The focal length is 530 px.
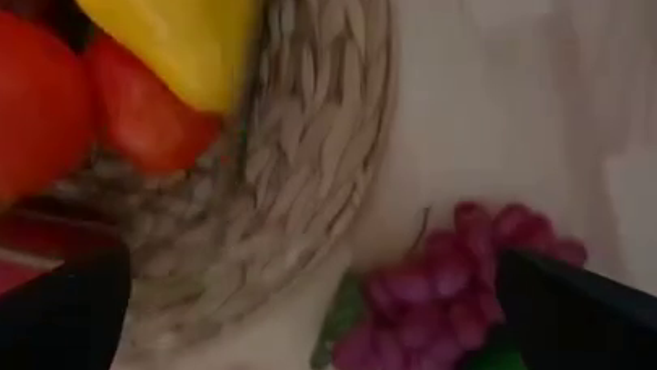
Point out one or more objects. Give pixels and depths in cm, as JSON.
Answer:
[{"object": "grapes", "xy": [443, 288], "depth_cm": 25.2}]

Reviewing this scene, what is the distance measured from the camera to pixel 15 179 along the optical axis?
18.5 centimetres

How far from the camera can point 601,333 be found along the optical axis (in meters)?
0.083

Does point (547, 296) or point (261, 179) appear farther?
point (261, 179)

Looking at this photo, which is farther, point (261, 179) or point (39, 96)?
point (261, 179)

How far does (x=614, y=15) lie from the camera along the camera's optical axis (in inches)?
11.31

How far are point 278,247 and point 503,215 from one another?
0.117 meters

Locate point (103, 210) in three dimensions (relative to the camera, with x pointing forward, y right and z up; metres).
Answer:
(0.294, -0.131, -0.015)

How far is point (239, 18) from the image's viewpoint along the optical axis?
0.613 ft

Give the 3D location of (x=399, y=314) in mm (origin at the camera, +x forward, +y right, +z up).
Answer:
(255, 33, -61)

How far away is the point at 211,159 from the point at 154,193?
1.53 inches

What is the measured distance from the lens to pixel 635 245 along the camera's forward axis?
289 mm

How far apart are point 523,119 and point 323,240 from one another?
12.5 centimetres

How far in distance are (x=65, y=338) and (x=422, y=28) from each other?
0.260 metres

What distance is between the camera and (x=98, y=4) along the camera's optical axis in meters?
0.176

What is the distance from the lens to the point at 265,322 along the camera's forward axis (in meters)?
0.300

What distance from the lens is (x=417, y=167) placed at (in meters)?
0.294

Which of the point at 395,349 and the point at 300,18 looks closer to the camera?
the point at 395,349
